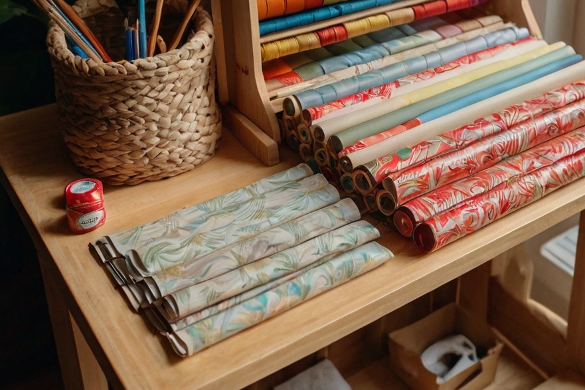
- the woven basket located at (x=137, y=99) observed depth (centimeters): 159
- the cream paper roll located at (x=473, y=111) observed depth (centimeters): 169
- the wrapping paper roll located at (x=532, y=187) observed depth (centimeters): 159
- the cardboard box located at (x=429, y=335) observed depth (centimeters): 217
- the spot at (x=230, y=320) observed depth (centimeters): 139
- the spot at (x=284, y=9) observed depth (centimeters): 173
